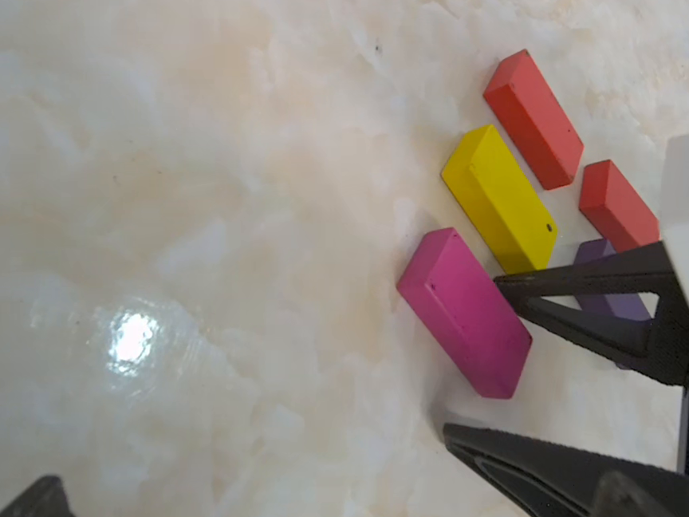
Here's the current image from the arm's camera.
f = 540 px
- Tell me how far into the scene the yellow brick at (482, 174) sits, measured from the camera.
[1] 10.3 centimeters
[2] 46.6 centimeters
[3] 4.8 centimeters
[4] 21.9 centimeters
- 4
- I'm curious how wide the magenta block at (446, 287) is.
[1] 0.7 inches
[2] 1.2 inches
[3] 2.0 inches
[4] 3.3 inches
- 2
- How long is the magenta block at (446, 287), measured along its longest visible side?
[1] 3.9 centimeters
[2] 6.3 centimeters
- 2
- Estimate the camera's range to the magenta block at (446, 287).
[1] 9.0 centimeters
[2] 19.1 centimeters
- 2
